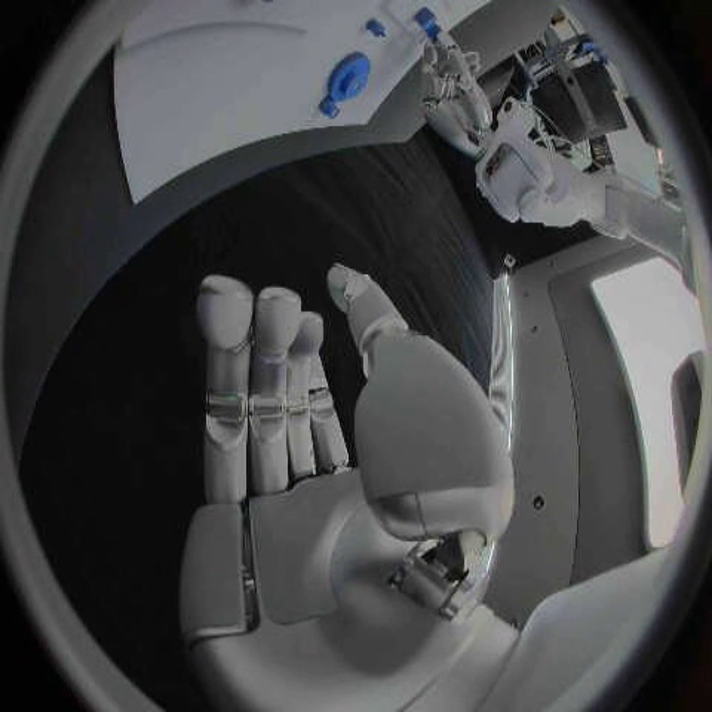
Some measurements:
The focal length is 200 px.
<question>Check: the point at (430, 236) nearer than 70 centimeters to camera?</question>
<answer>No</answer>
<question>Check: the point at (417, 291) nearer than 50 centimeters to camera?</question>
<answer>No</answer>
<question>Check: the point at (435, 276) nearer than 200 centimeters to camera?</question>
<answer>Yes</answer>
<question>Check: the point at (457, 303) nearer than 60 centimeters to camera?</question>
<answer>No</answer>
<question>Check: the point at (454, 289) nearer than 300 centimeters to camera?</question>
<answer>Yes</answer>
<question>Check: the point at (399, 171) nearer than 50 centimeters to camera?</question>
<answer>No</answer>
